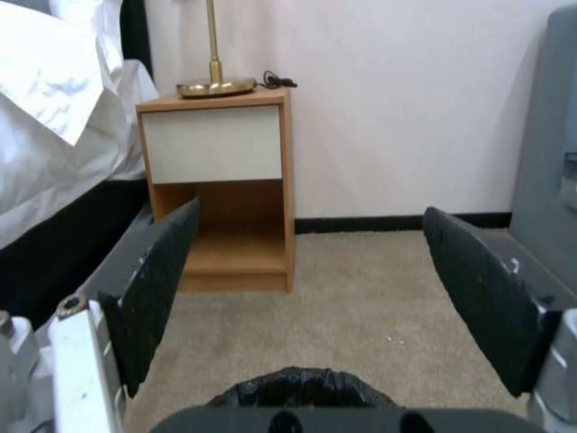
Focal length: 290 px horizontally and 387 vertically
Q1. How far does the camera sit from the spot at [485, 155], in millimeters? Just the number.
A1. 1067

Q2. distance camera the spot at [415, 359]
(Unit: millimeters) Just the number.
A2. 680

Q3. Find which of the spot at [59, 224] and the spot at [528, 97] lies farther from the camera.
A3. spot at [528, 97]

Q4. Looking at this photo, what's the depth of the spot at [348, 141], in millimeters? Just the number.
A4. 1090

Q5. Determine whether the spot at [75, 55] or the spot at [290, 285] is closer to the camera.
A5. spot at [75, 55]

